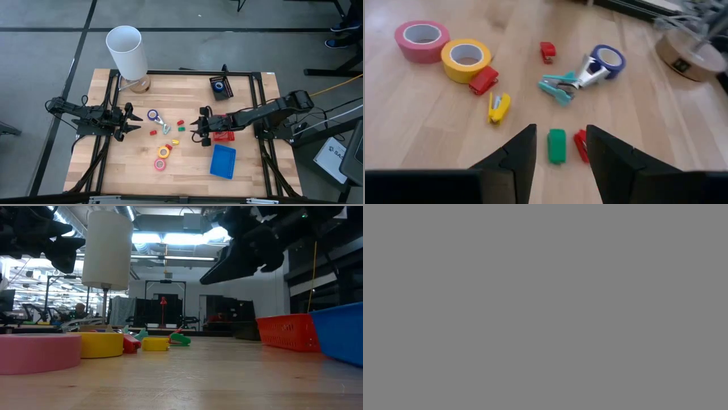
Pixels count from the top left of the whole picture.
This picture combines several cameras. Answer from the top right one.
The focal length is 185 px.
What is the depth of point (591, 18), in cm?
42.8
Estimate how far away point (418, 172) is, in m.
0.034
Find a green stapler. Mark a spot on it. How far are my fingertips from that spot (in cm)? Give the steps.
Where the fingertips would meet: pixel (563, 132), depth ~ 10.9 cm
Green stapler: pixel (557, 145), depth ~ 20.7 cm
Ahead = object depth - fingertip depth = 20.7 - 10.9 = 9.8 cm
Right of the fingertips ~ 0.3 cm
Down from the fingertips ~ 3.1 cm
Distance = sqrt(ahead**2 + right**2 + down**2) = sqrt(9.8**2 + 0.3**2 + 3.1**2) = 10.3 cm
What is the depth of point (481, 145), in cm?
20.3
